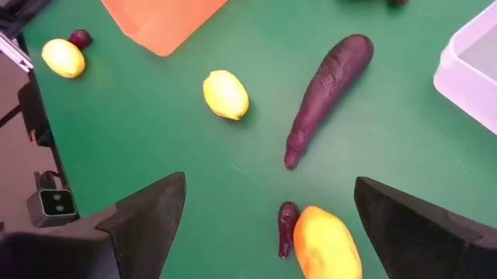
is it lined up with the yellow lemon-like fruit @ (x=225, y=92) within 0.02m or not
True or false?
False.
How far forward of the tool tip is the eggplant @ (x=347, y=59), along the tool axis in m? Tell me briefly.
Roughly 0.180m ahead of the tips.
How far across, left or right, is the eggplant @ (x=347, y=59) from the jaws in m? Tell me briefly.
For the eggplant @ (x=347, y=59): 0.091m to the right.
How far away along the pointing direction is the yellow lemon-like fruit @ (x=225, y=92) from the gripper fingertips in m? Tell me briefly.
The yellow lemon-like fruit @ (x=225, y=92) is 0.198m ahead.
